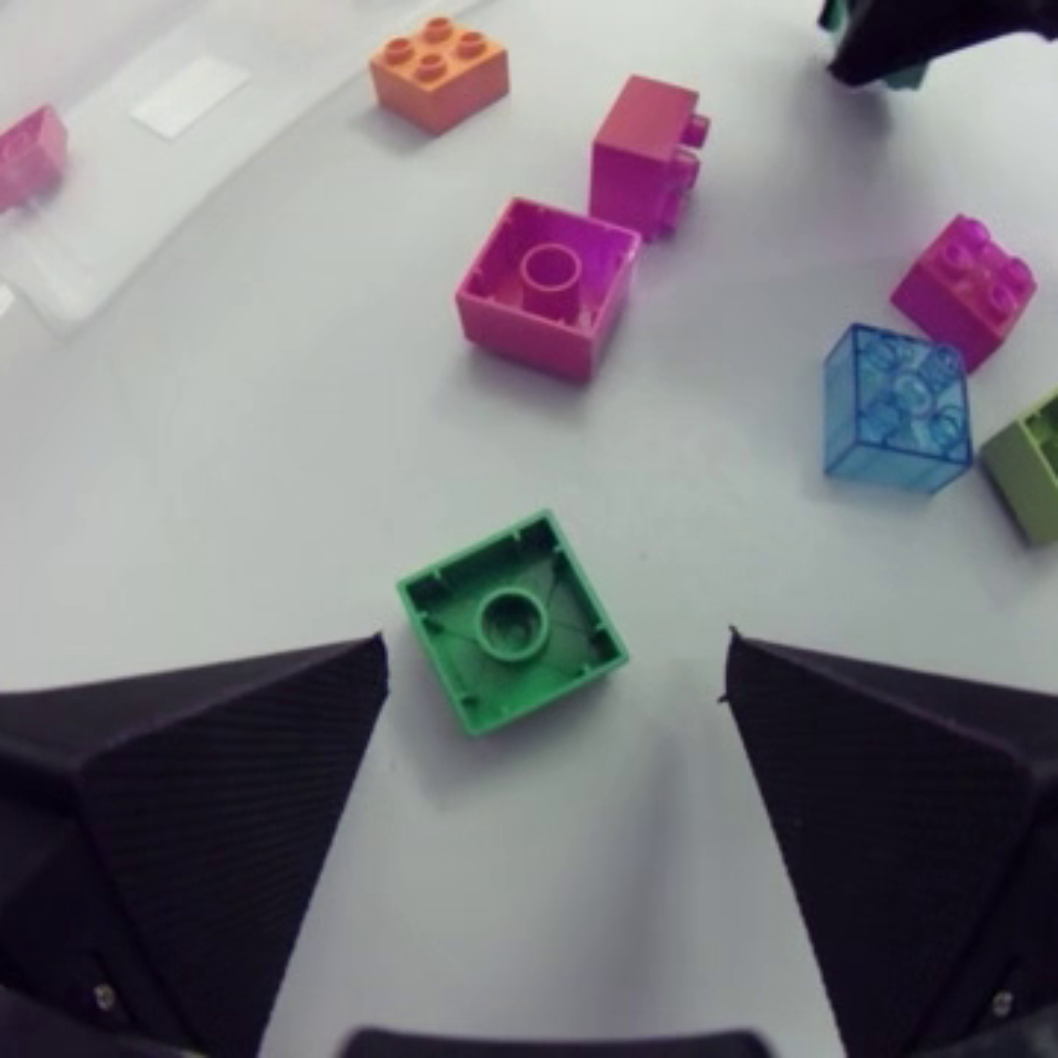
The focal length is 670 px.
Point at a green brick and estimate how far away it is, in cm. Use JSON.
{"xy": [518, 642], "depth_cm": 12.3}
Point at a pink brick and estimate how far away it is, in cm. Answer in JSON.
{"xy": [965, 292], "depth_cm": 14.4}
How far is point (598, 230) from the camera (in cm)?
14.3
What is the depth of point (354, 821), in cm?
12.3
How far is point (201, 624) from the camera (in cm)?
13.6
